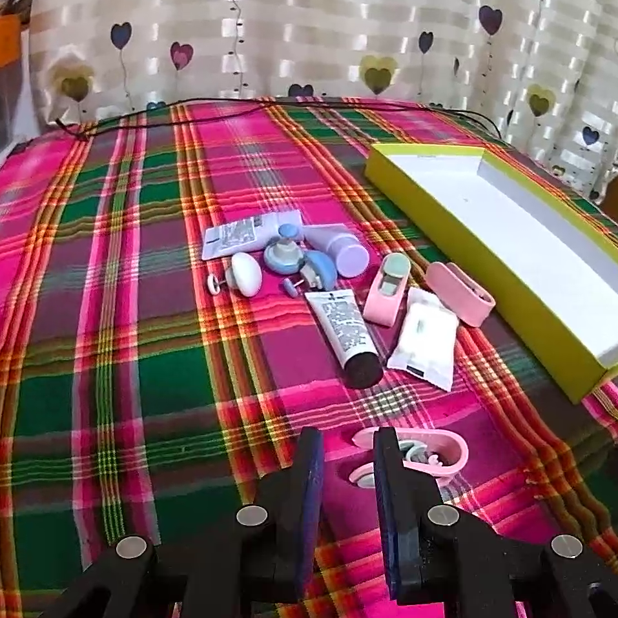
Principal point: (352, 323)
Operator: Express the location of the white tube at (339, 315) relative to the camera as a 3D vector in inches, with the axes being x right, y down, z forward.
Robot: [-0.3, -0.4, 8.4]
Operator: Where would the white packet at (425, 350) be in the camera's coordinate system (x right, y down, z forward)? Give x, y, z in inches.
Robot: [1.5, 0.3, 8.4]
